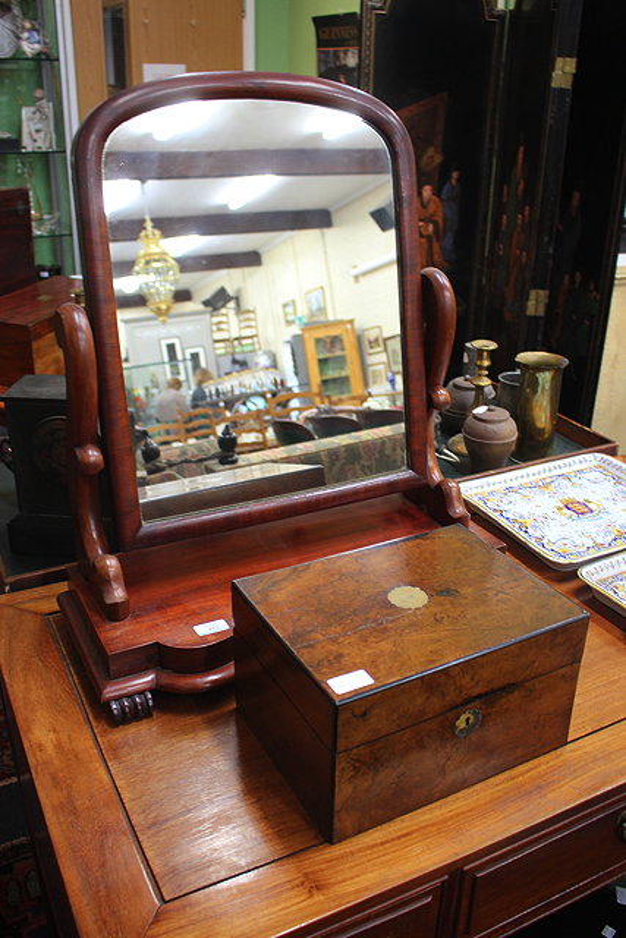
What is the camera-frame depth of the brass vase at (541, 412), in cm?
160.2
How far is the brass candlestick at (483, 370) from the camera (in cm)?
163.6
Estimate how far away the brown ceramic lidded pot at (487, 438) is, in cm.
148.8
